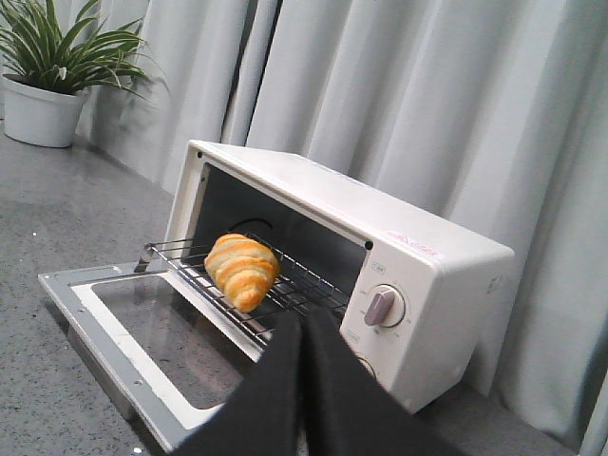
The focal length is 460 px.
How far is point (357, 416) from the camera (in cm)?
6.9
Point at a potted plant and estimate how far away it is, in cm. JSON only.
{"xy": [47, 80], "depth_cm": 105.2}
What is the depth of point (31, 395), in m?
0.391
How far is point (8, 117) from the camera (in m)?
1.050
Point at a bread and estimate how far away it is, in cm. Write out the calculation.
Location: (244, 269)
Edge pixels: (224, 294), (258, 242)
Apparent size = √((258 - 224)² + (294 - 242)²) = 62 px
Physical size ≈ 7.1 cm
Distance from the camera = focal length × physical size / apparent size = 460 × 7.1 / 62 = 52.7 cm
